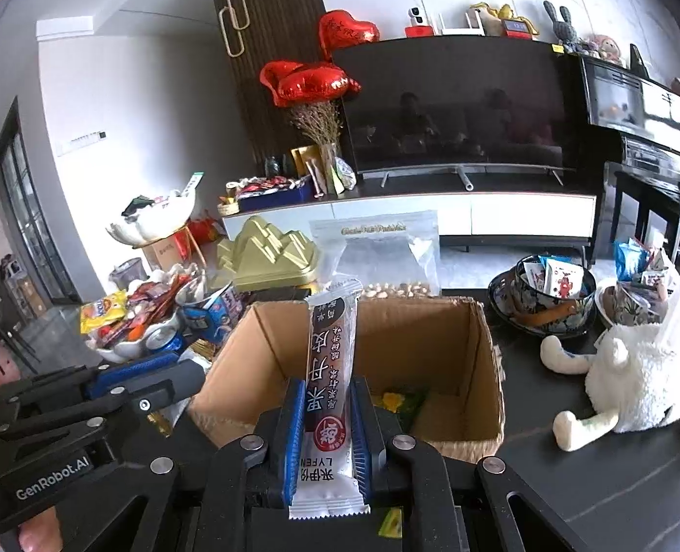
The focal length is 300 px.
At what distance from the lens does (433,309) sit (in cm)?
27.2

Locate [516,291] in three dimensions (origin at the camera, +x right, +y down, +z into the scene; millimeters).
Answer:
(284, 18, 422)

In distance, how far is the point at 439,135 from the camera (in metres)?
1.361

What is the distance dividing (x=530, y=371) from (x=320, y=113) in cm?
145.7

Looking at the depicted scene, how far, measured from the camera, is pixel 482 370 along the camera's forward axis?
0.724ft

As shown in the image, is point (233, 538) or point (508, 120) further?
point (508, 120)

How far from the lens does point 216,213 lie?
3.012 m

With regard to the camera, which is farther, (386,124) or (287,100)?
(386,124)

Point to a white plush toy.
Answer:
(634, 378)

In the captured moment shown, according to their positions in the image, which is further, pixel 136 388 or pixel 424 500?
pixel 136 388

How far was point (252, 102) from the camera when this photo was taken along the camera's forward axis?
1.551 meters

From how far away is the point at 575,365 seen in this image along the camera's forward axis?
0.299 m

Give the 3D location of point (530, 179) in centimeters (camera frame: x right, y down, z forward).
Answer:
(97.1, -51.6, 125.7)

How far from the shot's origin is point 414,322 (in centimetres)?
28.4

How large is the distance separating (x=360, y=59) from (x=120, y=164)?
6.386 ft

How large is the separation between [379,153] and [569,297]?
4.346ft

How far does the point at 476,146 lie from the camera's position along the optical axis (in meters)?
1.332

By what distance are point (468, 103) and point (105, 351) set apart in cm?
166.6
